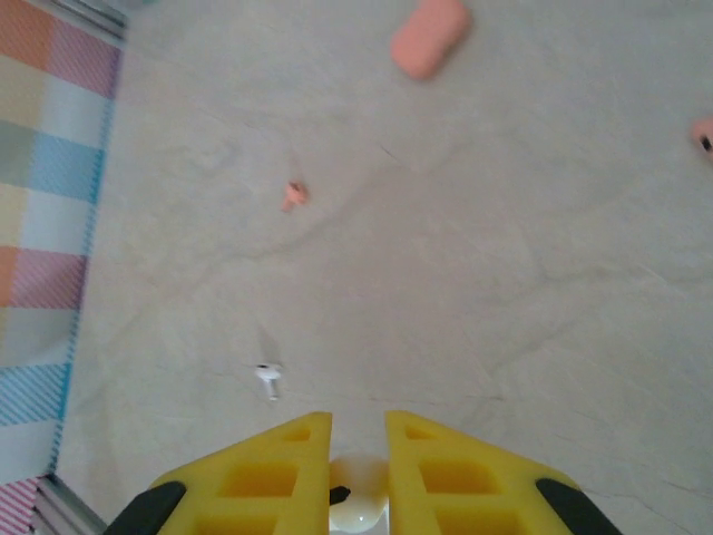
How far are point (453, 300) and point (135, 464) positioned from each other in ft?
1.465

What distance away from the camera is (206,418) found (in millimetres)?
449

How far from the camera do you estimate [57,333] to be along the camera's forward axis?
68.0cm

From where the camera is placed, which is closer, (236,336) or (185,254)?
(236,336)

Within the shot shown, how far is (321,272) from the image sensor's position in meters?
0.378

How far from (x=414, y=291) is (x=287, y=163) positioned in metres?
0.185

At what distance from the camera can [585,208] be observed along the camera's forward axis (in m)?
0.261

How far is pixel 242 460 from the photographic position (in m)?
0.070

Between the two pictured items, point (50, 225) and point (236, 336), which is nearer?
point (236, 336)

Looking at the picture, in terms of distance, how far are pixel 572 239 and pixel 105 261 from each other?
0.603 metres

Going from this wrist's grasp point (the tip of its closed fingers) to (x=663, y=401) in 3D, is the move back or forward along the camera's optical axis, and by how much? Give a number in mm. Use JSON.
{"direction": "forward", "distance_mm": 136}

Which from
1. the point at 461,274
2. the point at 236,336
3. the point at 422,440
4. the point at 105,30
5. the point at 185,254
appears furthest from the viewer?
the point at 105,30

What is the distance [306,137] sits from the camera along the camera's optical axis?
0.407 meters

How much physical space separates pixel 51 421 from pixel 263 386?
49.7 cm

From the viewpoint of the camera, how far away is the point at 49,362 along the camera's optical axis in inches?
26.56

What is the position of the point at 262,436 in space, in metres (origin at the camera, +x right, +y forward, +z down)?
(-0.016, 0.079, 0.030)

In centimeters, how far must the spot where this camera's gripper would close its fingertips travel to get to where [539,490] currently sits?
4.1

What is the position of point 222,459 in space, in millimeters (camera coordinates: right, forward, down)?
(-21, 70, 31)

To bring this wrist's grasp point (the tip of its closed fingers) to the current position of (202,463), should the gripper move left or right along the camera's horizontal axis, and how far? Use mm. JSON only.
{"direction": "left", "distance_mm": 25}

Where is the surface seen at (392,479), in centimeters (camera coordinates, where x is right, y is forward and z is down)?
(0.7, 7.2, 3.5)

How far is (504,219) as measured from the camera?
0.950ft

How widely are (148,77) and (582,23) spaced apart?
55.2cm

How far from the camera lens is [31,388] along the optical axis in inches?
25.90

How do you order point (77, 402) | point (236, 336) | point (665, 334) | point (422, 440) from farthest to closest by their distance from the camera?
point (77, 402) > point (236, 336) > point (665, 334) > point (422, 440)

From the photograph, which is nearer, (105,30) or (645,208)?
(645,208)

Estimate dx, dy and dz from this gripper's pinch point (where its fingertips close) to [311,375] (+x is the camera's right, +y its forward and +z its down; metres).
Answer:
(-0.035, 0.280, 0.055)

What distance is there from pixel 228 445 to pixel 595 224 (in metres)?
0.370
